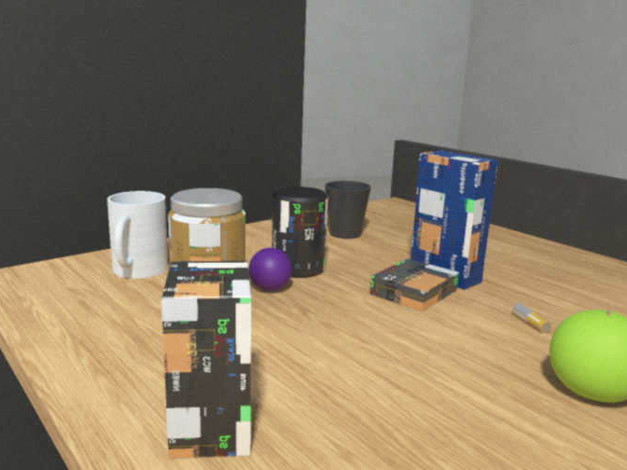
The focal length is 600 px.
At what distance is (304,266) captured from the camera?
2.609 feet

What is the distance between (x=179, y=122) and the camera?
1272mm

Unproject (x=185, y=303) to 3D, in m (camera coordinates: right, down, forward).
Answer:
(-0.088, 0.047, 0.407)

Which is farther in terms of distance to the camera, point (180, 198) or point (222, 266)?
point (180, 198)

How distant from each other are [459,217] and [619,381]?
30.1 cm

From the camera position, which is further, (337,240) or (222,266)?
(337,240)

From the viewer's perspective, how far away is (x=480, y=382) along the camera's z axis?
571mm

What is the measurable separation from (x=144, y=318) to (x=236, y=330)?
284 millimetres

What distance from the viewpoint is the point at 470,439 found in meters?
0.487

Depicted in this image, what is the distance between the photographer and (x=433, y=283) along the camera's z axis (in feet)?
2.405

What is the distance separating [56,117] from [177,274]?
80.7 cm

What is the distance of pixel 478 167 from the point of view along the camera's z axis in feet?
2.422

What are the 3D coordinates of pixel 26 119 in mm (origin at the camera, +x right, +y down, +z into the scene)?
(-529, -213, 1075)

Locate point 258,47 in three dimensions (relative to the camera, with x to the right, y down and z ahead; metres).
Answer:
(-0.123, -0.424, 1.349)

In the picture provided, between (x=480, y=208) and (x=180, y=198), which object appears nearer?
(x=180, y=198)

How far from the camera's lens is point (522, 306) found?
27.93 inches

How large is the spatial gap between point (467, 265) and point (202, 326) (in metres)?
0.453

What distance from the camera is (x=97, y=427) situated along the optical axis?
1.556 ft

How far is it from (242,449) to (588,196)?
0.717m

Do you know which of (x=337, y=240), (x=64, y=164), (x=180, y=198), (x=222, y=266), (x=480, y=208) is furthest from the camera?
(x=64, y=164)

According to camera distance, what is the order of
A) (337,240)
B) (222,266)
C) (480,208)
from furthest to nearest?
(337,240) → (480,208) → (222,266)

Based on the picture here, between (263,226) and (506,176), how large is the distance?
421 mm

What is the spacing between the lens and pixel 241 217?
0.657 metres
